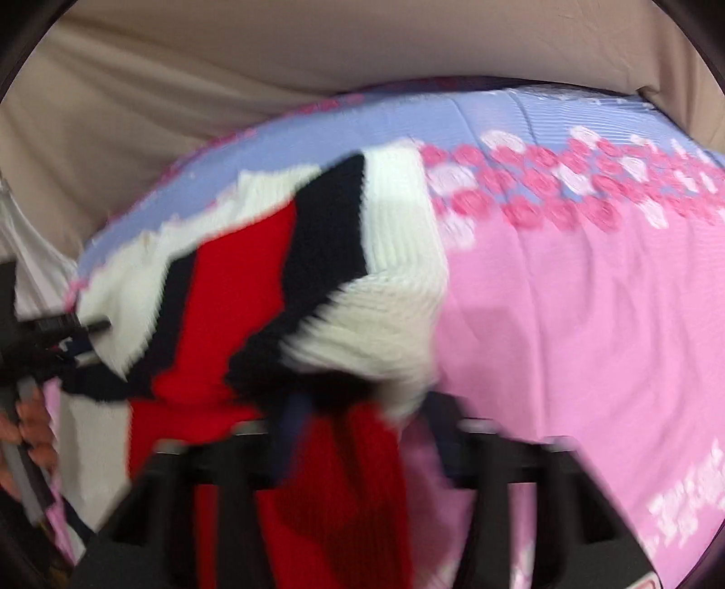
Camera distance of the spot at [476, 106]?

0.210 m.

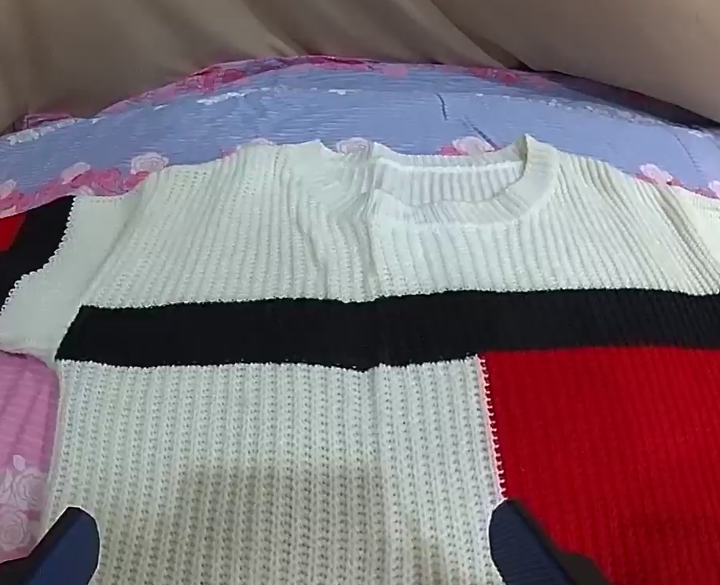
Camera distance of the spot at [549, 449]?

0.213 m.

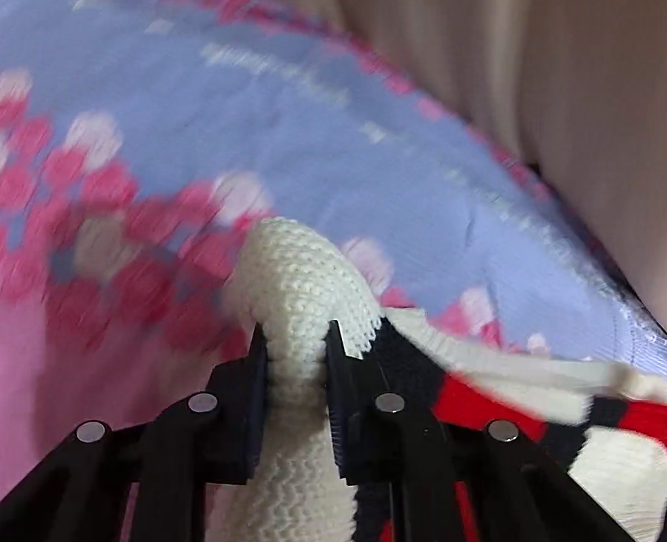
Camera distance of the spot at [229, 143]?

0.236 m.

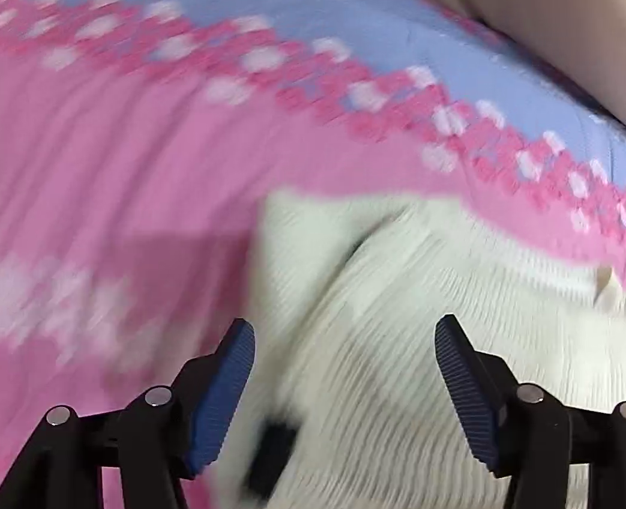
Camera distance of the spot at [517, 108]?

0.381 m.

